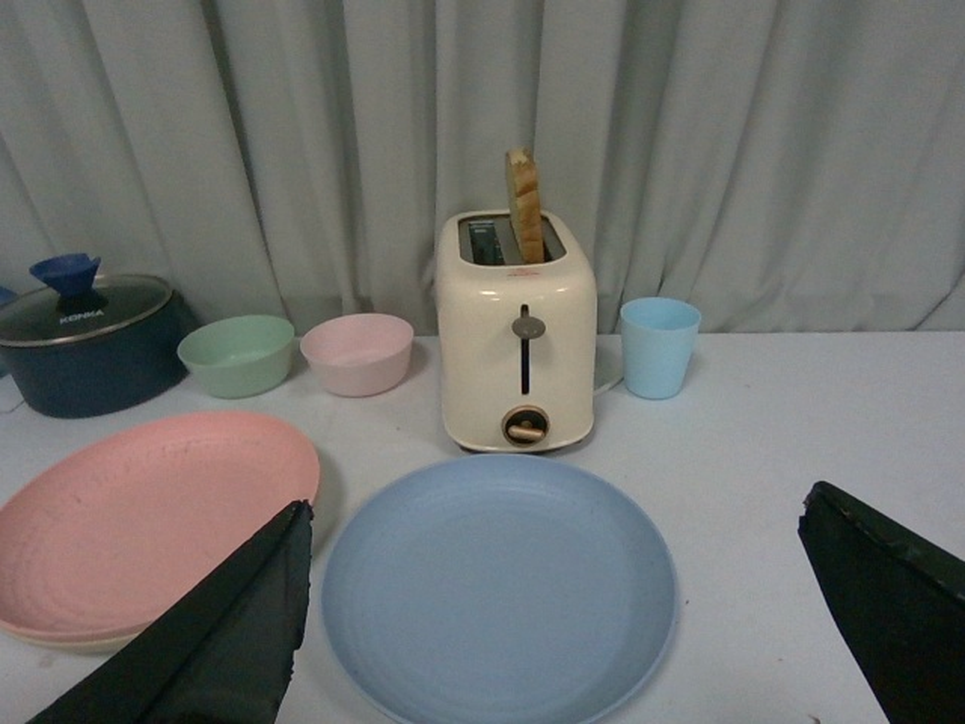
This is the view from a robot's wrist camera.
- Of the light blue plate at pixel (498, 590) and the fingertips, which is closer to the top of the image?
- The fingertips.
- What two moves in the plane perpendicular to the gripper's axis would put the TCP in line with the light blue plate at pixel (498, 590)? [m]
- 0.001 meters right; 0.256 meters down.
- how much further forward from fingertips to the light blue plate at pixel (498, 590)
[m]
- About 0.195 meters.
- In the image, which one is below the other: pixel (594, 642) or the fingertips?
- Pixel (594, 642).
